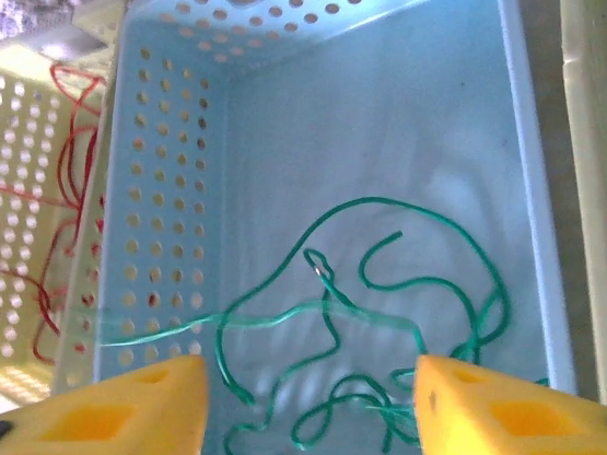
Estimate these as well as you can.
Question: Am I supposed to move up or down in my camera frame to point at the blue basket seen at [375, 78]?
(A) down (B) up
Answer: (B)

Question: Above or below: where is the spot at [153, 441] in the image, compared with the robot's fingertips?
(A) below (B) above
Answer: (A)

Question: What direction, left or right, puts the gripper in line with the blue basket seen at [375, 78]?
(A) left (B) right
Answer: (B)

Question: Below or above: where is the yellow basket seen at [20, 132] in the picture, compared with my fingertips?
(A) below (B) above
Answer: (B)

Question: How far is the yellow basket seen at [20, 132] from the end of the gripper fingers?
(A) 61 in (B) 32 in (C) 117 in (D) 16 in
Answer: (D)

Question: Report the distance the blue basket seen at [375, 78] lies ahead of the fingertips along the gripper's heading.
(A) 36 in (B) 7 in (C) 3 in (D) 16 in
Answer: (B)

